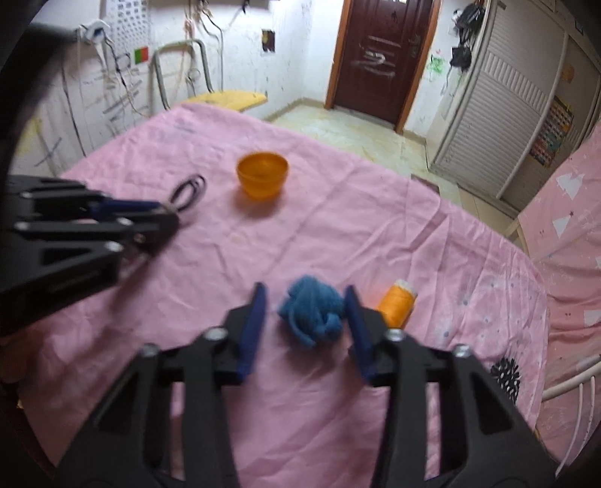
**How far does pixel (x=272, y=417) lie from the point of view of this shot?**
It's 0.3 feet away.

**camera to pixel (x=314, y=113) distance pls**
The camera is 7.0 feet from pixel (x=314, y=113).

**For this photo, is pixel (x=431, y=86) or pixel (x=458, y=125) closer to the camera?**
Closer: pixel (x=458, y=125)

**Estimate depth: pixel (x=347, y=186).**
Pixel (x=347, y=186) sits about 0.6 feet away.

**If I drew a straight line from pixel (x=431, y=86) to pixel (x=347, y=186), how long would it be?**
It's about 7.7 feet.

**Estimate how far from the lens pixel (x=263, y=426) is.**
The camera is 0.3 feet from pixel (x=263, y=426).

